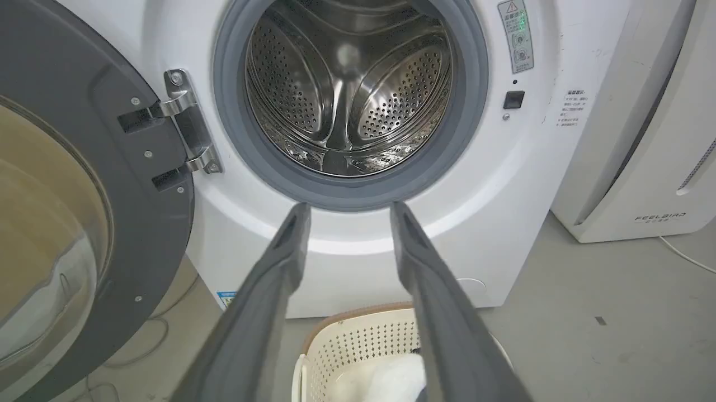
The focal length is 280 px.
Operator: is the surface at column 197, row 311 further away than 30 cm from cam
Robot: Yes
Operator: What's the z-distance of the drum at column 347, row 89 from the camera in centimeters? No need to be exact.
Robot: 72 cm
